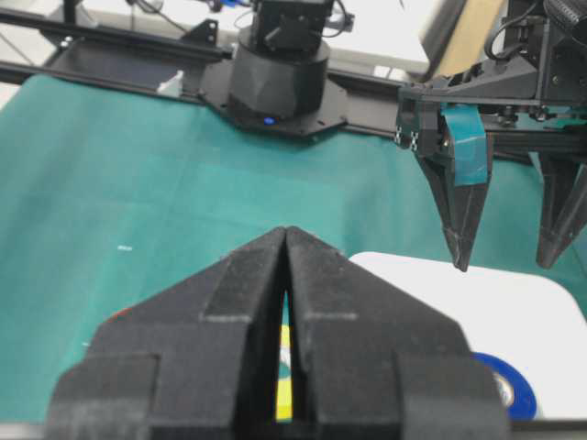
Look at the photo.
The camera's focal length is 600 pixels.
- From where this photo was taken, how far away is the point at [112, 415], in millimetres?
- Estimated at 64 mm.
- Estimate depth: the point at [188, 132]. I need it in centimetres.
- Approximately 71 cm.
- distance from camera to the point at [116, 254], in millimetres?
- Approximately 530 mm.
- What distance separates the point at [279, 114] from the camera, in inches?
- The camera is 29 in from the point at [279, 114].
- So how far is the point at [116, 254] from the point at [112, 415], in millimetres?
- About 486 mm.
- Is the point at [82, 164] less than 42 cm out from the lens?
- No.
